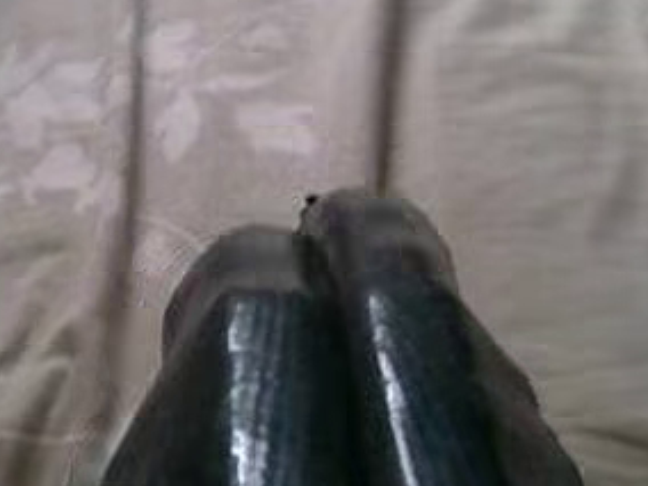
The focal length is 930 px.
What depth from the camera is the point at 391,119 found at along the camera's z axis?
15.13 inches

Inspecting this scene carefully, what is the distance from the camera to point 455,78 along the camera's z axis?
1.307 ft

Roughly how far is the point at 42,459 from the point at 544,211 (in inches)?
8.13

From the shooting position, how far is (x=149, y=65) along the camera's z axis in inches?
16.03

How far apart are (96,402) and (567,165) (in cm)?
20.5

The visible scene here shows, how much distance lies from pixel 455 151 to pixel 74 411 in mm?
181

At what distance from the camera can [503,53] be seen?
0.407 metres

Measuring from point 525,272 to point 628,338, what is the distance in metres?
0.043

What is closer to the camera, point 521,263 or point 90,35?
point 521,263

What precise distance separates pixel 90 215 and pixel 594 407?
20.2 cm

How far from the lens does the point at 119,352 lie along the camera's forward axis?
32.2cm

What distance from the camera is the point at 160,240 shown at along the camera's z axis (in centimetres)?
35.1

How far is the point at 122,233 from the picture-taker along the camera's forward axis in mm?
354

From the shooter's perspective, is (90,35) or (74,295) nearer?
(74,295)

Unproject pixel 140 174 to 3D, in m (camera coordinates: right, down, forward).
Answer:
(-0.076, -0.028, 0.371)

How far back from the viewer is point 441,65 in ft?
1.321

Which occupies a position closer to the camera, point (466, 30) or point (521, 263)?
point (521, 263)

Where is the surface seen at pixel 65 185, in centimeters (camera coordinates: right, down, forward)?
(-10.6, -2.3, 36.9)

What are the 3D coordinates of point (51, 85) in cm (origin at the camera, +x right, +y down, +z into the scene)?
(-12.3, -7.1, 40.3)

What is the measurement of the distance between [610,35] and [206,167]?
0.632 ft

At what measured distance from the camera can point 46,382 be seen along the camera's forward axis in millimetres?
316
